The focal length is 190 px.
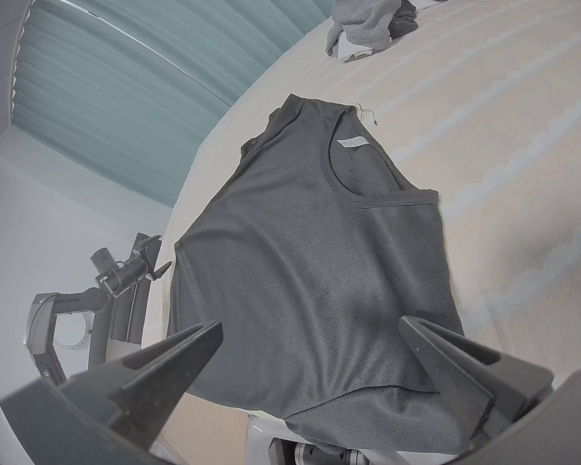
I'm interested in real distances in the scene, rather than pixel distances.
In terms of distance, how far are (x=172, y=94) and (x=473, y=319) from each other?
1986mm

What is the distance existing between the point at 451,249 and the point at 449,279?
0.075 ft

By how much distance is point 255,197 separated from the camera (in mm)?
335

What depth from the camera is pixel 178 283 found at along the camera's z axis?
48.0 centimetres

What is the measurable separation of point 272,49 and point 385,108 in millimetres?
1434

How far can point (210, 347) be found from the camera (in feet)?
0.271

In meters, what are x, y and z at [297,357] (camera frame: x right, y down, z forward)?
(0.005, 0.116, 0.163)

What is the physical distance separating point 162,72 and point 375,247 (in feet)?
6.216

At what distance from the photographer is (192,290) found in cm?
39.5

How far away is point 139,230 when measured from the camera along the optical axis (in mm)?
2125

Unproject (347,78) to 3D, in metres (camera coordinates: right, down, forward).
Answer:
(0.104, -0.292, 0.295)

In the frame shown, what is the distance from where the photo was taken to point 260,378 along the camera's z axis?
0.593ft

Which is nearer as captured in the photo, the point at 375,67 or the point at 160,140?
the point at 375,67

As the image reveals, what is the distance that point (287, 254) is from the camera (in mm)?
224

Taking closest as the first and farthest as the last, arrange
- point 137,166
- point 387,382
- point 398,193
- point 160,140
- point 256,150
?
point 387,382 → point 398,193 → point 256,150 → point 160,140 → point 137,166

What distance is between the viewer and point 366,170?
0.187 metres

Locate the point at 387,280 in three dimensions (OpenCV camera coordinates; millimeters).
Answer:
(72, 37, 133)

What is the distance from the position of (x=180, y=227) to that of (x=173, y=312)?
15.10 inches

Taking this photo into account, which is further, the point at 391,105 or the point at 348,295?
the point at 391,105

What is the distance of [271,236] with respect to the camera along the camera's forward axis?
0.261 meters

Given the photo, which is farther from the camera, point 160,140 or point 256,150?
point 160,140

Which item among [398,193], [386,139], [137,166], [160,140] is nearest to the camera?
[398,193]

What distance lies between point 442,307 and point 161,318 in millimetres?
709
